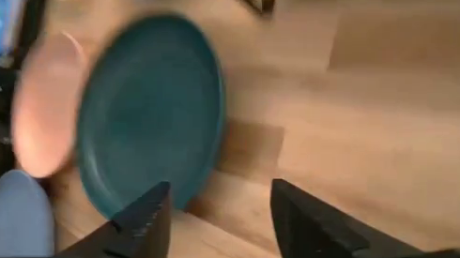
What distance separates the dark teal plate at (x=154, y=103) from the camera in cm? Round it. Digits only. Answer: 31
What's the horizontal offset of the dark teal plate at (x=154, y=103) from the tool tip in this view in cm? Round it. Answer: 5 left
